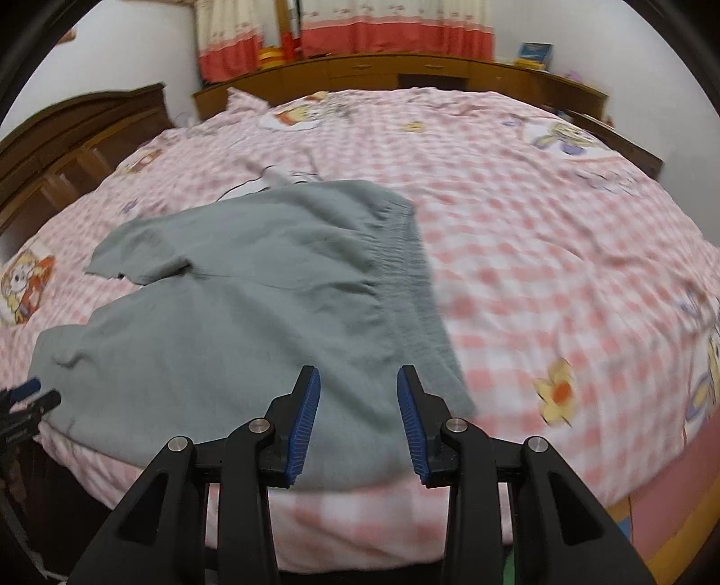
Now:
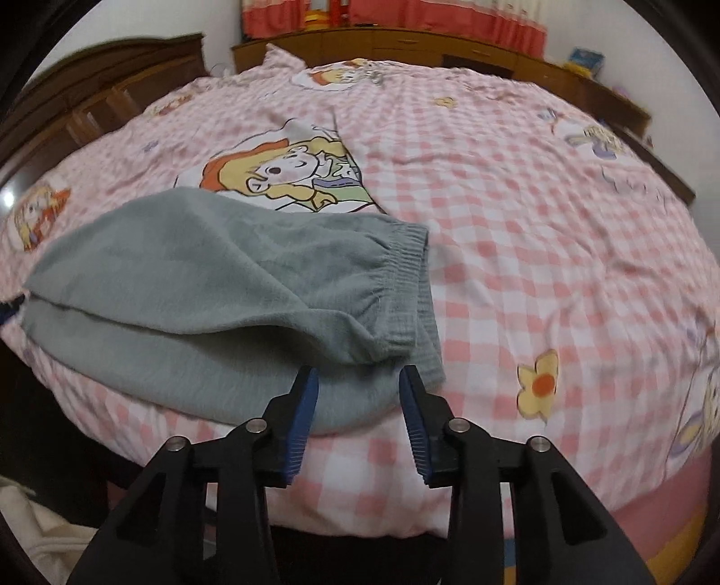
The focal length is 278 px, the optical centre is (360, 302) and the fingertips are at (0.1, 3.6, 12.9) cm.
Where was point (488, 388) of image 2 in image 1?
[514, 407]
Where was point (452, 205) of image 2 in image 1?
[447, 237]
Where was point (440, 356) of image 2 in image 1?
[463, 384]
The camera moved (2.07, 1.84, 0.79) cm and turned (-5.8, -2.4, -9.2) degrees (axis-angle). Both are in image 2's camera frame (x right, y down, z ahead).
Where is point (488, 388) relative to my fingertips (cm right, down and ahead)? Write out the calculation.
In image 1: (514, 407)
Lens distortion: too large to triangulate
Depth by eye ≈ 15.5 cm
Right of the camera ≈ 8.0 cm
Down from the camera ≈ 5.4 cm
From the fingertips = (right, down, depth) - fingertips = (8.0, 5.4, 15.5) - (0.1, 3.6, 12.9) = (7.9, 1.8, 2.6) cm
Is that point where the fingertips would close? no
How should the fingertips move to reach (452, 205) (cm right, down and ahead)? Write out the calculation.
In image 1: (447, 237)
Lens distortion: too large to triangulate
Depth by eye ≈ 26.3 cm
Right of the camera ≈ 9.5 cm
Down from the camera ≈ -9.9 cm
From the fingertips = (right, down, depth) - fingertips = (9.5, -9.9, 26.3) - (0.1, 3.6, 12.9) = (9.4, -13.5, 13.4) cm
Is that point where the fingertips would close? no
